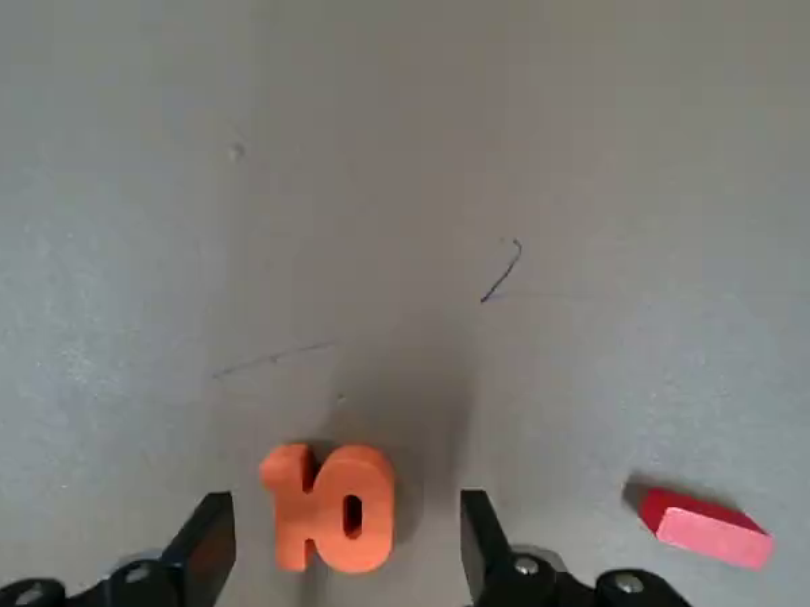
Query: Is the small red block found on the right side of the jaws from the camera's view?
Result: yes
